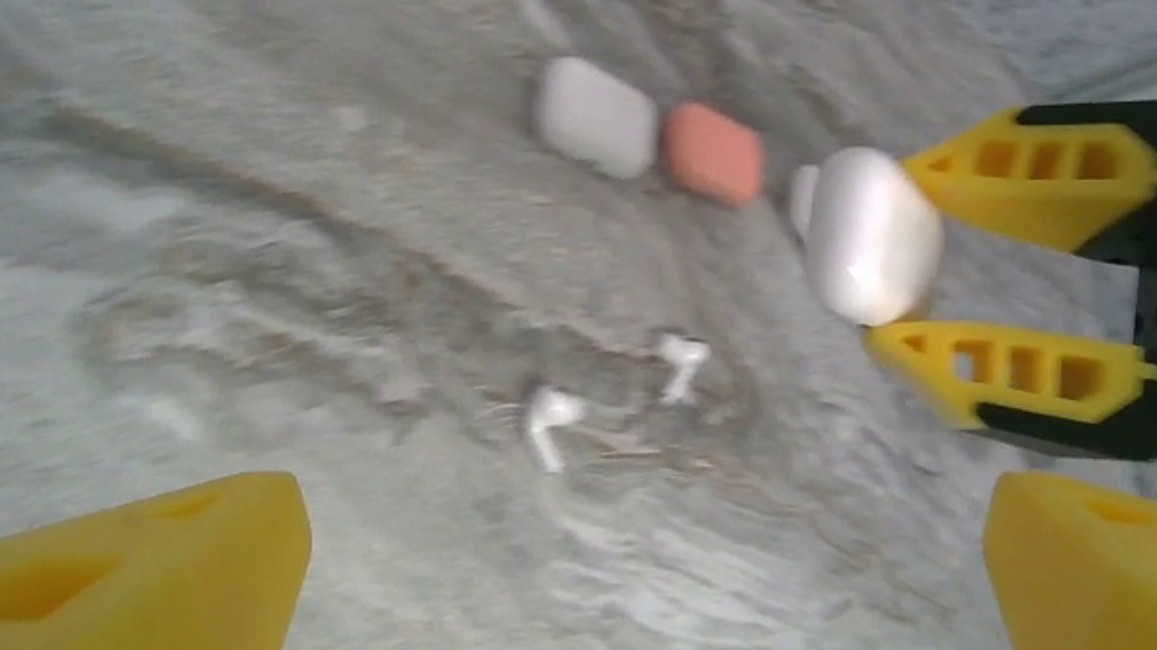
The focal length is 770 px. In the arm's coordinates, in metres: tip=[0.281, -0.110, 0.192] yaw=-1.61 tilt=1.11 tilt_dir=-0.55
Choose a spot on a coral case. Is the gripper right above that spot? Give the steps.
Coral case: at (713, 155)
Spot straight below the gripper: (191, 551)
Error right in the picture ≈ 0.188 m
Error up in the picture ≈ 0.186 m
Picture right, in the arm's axes = (cos(yaw), sin(yaw)) = (cos(-1.61), sin(-1.61)) = (-0.039, -0.999)
Picture up, in the arm's axes = (-sin(yaw), cos(yaw)) = (0.999, -0.039)
Move = error right × picture right + error up × picture up = 0.188 × (-0.039, -0.999) + 0.186 × (0.999, -0.039) = (0.178, -0.195) m
Target = tip + move = (0.281, -0.110) + (0.178, -0.195) = (0.459, -0.305) m
Length of the move = √(0.178² + (-0.195)²) = 0.264 m
Lined up (within 0.02 m)? 0.264 ≥ 0.02, so no
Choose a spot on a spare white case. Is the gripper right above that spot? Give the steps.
Spare white case: at (594, 118)
Spot straight below the gripper: (191, 551)
Error right in the picture ≈ 0.113 m
Error up in the picture ≈ 0.176 m
Picture right, in the arm's axes = (cos(yaw), sin(yaw)) = (cos(-1.61), sin(-1.61)) = (-0.039, -0.999)
Picture up, in the arm's axes = (-sin(yaw), cos(yaw)) = (0.999, -0.039)
Move = error right × picture right + error up × picture up = 0.113 × (-0.039, -0.999) + 0.176 × (0.999, -0.039) = (0.171, -0.120) m
Target = tip + move = (0.281, -0.110) + (0.171, -0.120) = (0.452, -0.230) m
Length of the move = √(0.171² + (-0.120)²) = 0.209 m
Lined up (within 0.02 m)? 0.209 ≥ 0.02, so no
